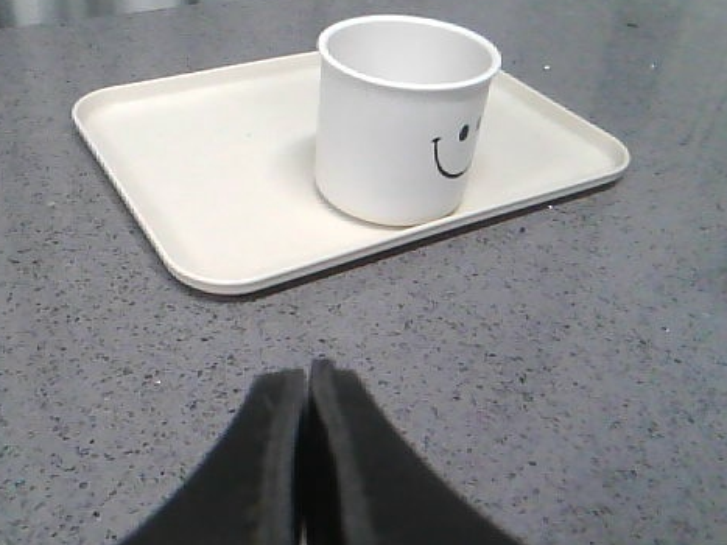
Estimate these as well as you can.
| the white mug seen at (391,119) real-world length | 0.120 m |
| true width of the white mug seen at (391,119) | 0.083 m |
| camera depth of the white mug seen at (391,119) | 0.370 m |
